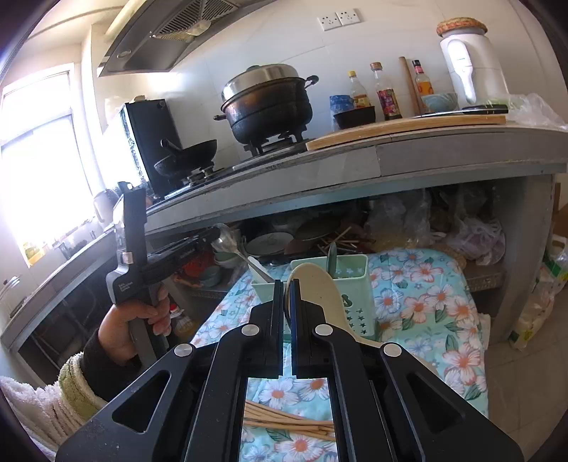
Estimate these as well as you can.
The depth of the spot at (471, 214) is 49.4 centimeters.
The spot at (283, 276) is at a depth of 57.1 centimeters.
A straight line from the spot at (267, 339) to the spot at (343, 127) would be 73.3 centimeters long.
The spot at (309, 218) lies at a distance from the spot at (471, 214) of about 62.2 centimeters.
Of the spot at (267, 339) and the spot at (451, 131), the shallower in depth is the spot at (267, 339).
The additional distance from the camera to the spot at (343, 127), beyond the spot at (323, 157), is 28.7 centimeters.
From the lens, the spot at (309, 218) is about 90.1 centimeters away.
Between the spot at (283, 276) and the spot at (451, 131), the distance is 51.0 centimeters.
